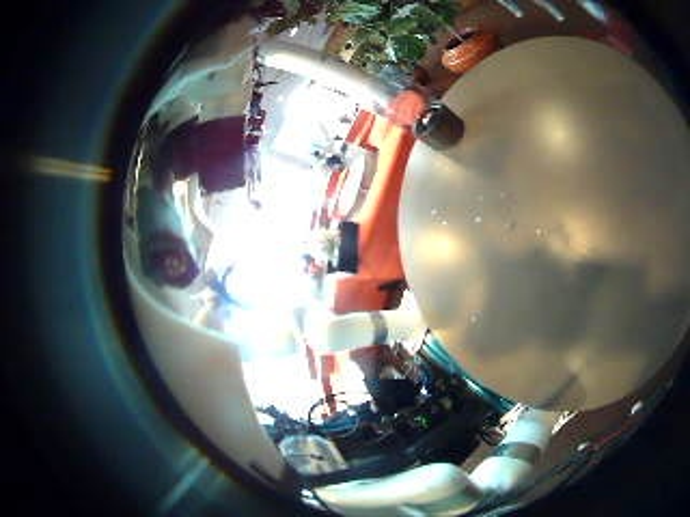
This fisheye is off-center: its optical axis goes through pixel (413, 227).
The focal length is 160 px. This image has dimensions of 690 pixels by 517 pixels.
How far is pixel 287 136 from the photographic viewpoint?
11.980 feet

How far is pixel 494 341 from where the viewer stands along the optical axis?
0.752ft

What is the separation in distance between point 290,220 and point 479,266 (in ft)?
18.097

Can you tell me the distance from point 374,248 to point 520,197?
96.6 cm

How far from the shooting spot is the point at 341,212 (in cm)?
225.6

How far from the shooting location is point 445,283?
346mm

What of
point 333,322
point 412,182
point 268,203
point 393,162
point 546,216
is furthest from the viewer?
point 268,203

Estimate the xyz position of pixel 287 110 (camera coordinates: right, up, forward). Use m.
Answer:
(-3.776, 3.484, 3.293)

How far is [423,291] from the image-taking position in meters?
0.388

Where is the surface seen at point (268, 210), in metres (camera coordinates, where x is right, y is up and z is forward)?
(-4.356, 0.523, 3.755)

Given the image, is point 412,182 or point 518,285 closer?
point 518,285

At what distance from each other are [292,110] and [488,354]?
20.214ft

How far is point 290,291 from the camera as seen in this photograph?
359.1 centimetres

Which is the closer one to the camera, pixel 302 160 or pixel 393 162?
pixel 393 162

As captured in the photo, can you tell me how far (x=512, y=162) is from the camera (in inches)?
10.82

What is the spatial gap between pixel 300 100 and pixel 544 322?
600.9cm

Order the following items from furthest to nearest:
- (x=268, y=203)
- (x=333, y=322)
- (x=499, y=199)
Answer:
(x=268, y=203)
(x=333, y=322)
(x=499, y=199)

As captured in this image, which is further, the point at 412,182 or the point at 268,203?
the point at 268,203

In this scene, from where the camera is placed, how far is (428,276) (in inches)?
15.31

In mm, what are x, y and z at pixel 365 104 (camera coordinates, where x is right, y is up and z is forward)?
(-117, 295, 319)

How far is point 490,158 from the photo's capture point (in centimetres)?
31.5

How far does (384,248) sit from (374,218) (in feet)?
0.800

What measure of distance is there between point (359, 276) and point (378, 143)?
5.382ft
